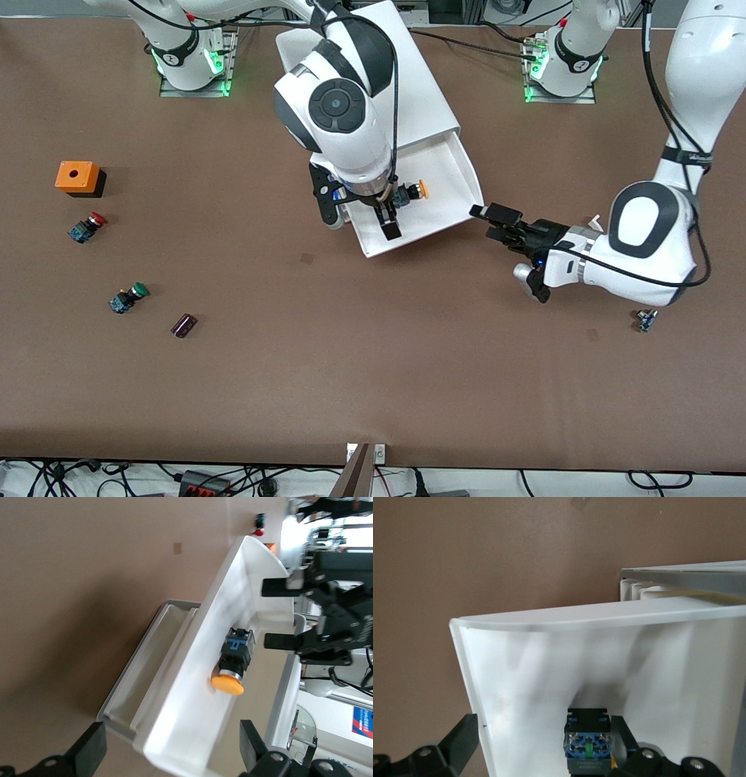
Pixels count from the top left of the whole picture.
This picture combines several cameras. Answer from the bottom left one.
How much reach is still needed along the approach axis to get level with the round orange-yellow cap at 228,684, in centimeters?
10.2 centimeters.
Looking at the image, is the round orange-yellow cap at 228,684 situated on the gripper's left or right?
Right.
